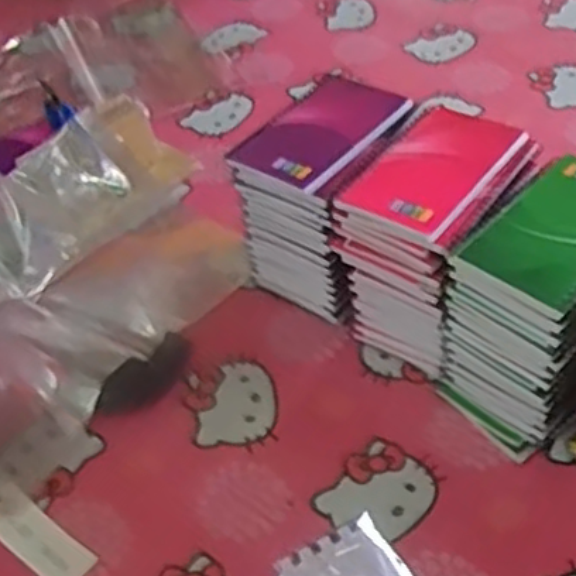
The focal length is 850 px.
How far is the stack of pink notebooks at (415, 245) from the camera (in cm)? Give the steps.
Endpoints: (463, 112), (363, 342)
True size ≈ 19.4 cm
Apparent size = √((463 - 363)² + (342 - 112)²) = 251 px
Distance from the camera = focal length · true size / apparent size = 850 · 19.4 / 251 = 65.7 cm
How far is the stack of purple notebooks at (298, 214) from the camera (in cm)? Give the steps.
Endpoints: (339, 74), (270, 293)
True size ≈ 18.9 cm
Apparent size = √((339 - 270)² + (293 - 74)²) = 230 px
Distance from the camera = focal length · true size / apparent size = 850 · 18.9 / 230 = 69.8 cm
